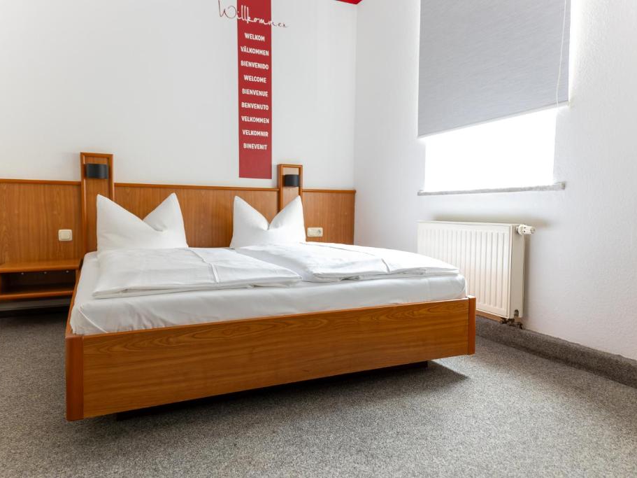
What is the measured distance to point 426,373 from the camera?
7.18 ft

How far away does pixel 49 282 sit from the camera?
10.7ft

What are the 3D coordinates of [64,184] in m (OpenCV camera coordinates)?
(-1.94, -0.42, 3.28)

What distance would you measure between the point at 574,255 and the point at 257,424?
186cm

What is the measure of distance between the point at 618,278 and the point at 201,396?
6.64 feet

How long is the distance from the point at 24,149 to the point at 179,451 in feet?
9.20

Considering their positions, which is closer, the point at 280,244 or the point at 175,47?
the point at 280,244

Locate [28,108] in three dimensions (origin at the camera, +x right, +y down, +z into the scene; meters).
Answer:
(-2.15, -0.97, 3.19)

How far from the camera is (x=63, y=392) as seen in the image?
6.25 feet

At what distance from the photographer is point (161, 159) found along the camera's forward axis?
360cm

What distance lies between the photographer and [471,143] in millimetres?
3075

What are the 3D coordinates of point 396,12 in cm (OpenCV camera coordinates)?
(69, -200, 378)

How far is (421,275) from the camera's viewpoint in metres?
2.16

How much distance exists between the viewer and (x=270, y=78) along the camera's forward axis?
3.96m

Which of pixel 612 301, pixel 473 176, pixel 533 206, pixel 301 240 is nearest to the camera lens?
pixel 612 301

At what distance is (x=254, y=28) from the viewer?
386 cm

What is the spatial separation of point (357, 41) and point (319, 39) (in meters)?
0.44

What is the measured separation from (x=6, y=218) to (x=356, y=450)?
3.07 metres

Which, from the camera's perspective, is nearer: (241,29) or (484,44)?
(484,44)

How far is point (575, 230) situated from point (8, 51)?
3948mm

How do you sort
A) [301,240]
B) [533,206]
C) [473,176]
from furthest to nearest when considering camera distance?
[301,240], [473,176], [533,206]

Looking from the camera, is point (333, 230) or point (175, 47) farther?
point (333, 230)

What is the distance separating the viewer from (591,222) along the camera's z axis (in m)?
2.23
